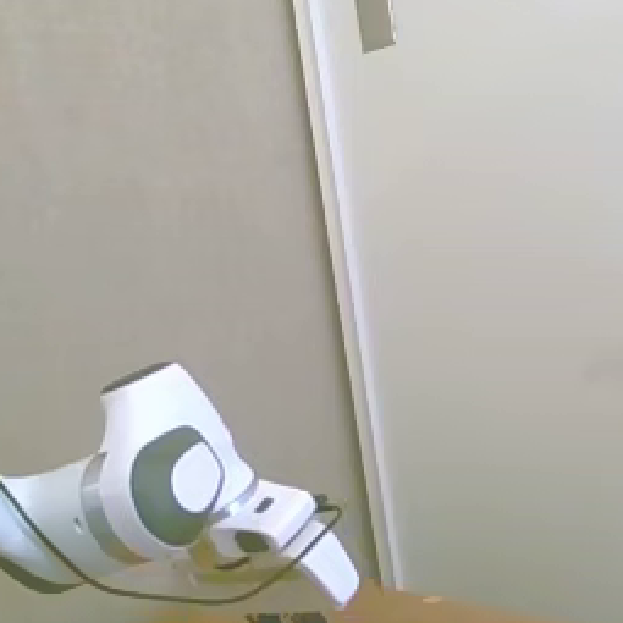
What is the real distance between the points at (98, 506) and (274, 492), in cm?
17.4
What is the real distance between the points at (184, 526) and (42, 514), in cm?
11.6
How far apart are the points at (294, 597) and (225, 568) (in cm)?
6.7
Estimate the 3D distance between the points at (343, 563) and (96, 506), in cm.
22.0
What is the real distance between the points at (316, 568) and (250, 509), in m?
0.080
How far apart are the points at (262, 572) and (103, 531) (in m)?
0.177
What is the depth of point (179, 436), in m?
0.779
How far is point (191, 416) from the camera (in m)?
0.814
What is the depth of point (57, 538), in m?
0.757
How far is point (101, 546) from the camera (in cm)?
75.0
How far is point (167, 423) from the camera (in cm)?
78.8
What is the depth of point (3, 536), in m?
0.745
